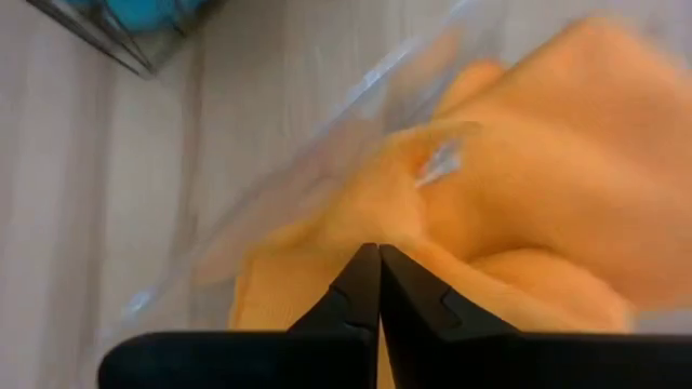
Question: depth check: the spot at [507, 308] vs the spot at [401, 166], which is farther
Answer: the spot at [401, 166]

Question: Not the pixel distance, the real one: how far is the spot at [201, 175] from the orange towel at [402, 192]? Roughly is fine.
Answer: around 5 inches

Question: Verify: the spot at [210, 318] has smaller depth from the camera than the spot at [663, 69]. Reply YES or NO.
Answer: NO

Question: Answer this for the image: the orange towel at [402, 192] closer to the camera than the spot at [18, 305]? Reply YES or NO.
Answer: YES

Question: I want to know how far the spot at [507, 308] is from the spot at [18, 305]. Roughly is fine.
Answer: around 9 inches

